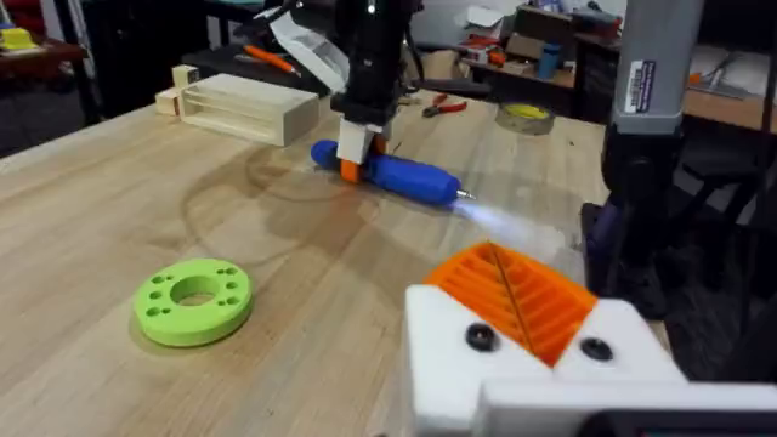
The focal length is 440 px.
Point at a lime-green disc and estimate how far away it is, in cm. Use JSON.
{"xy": [192, 299], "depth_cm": 37.4}
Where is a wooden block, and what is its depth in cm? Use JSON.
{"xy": [260, 111], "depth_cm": 65.7}
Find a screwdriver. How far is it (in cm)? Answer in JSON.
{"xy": [419, 181], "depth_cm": 54.2}
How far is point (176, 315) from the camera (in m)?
0.336
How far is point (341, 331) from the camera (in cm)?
36.6
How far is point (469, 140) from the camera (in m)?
0.753
